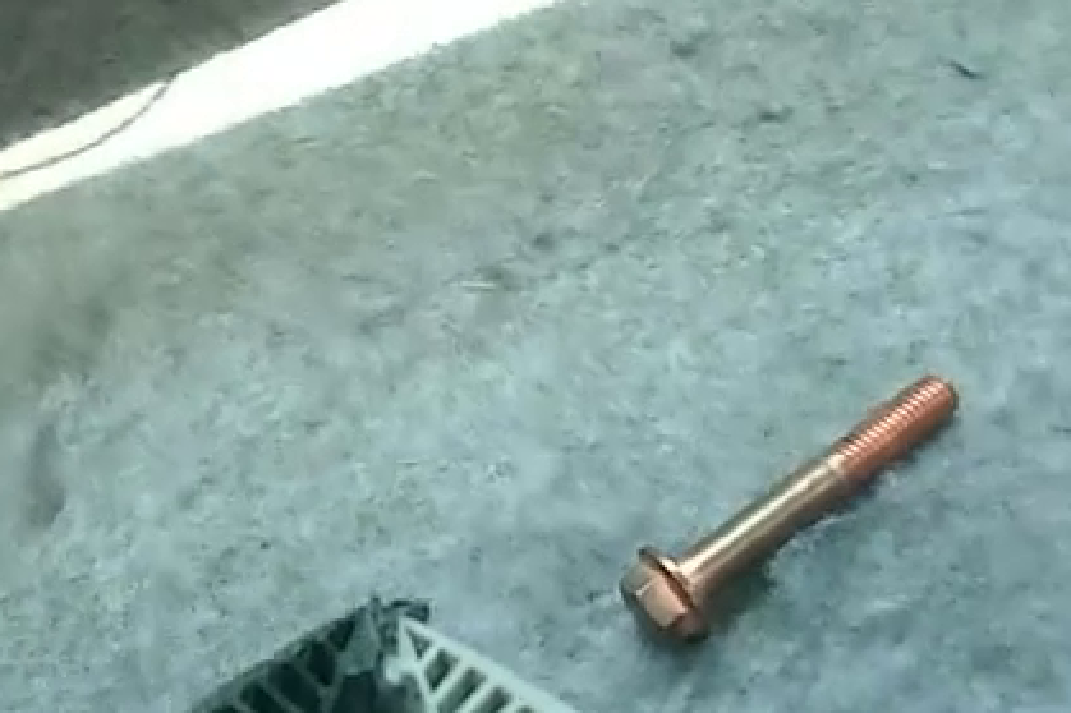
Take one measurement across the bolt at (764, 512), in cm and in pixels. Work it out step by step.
Physical size ≈ 7.5 cm
Edges: (645, 615), (924, 376)
Size in the image = √((924 − 645)² + (615 − 376)²) = 367 px
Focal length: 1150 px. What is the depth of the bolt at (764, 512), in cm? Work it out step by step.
Distance from the camera = focal length × physical size ÷ size in the image = 1150 × 7.5 ÷ 367 = 23.5 cm
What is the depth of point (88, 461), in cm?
28.2
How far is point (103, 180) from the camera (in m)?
0.32
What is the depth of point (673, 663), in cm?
22.4
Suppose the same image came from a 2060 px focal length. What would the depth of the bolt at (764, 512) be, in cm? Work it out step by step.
Distance from the camera = focal length × physical size ÷ size in the image = 2060 × 7.5 ÷ 367 = 42.1 cm
